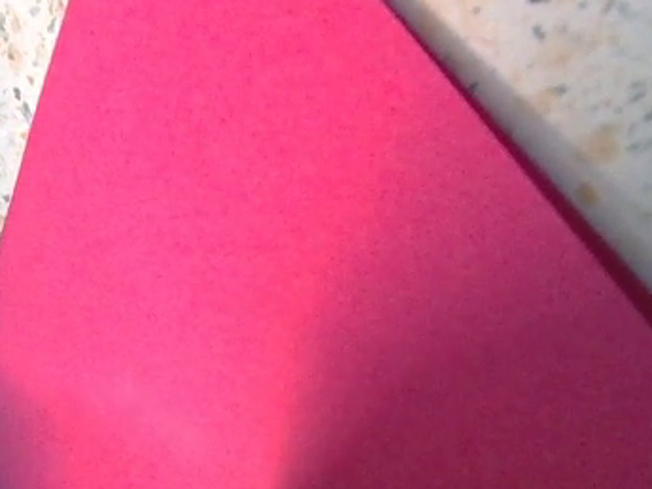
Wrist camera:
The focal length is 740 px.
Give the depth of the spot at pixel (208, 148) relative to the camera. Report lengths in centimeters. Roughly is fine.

~8cm.

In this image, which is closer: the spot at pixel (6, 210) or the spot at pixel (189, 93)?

The spot at pixel (189, 93).

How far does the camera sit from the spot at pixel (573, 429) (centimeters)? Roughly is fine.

~6cm.

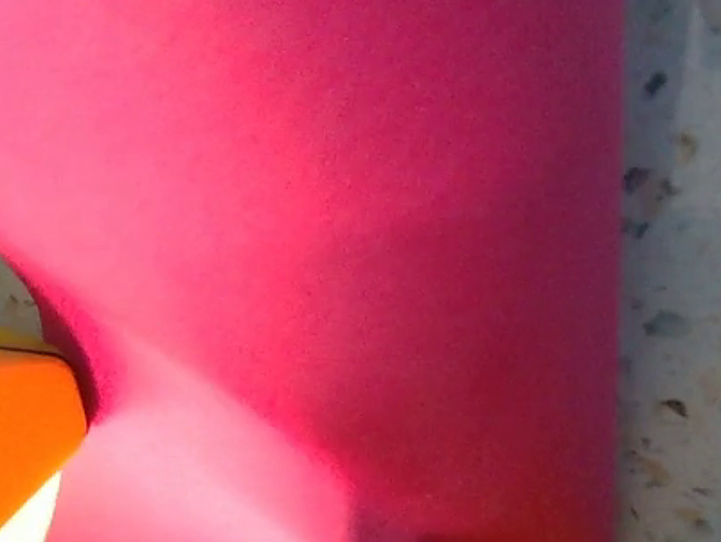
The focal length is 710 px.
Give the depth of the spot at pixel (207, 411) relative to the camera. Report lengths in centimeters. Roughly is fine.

~10cm.

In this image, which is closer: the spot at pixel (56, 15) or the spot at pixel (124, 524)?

The spot at pixel (56, 15).

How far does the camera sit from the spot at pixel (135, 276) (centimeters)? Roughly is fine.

~10cm.

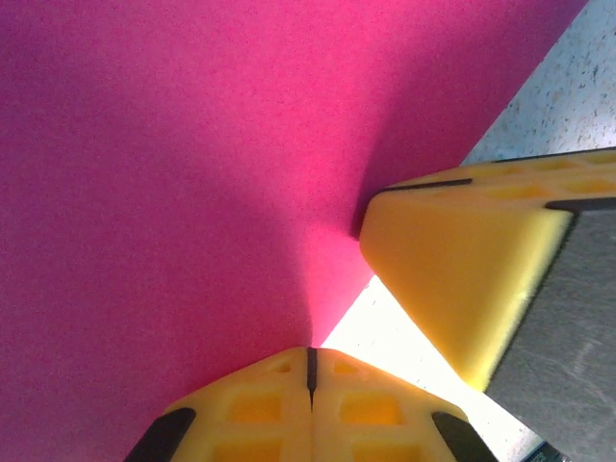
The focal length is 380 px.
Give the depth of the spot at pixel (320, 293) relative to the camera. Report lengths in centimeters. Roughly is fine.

~9cm.

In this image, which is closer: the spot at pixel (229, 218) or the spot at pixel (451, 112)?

The spot at pixel (229, 218).

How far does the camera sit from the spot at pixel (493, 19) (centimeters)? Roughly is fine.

~9cm.

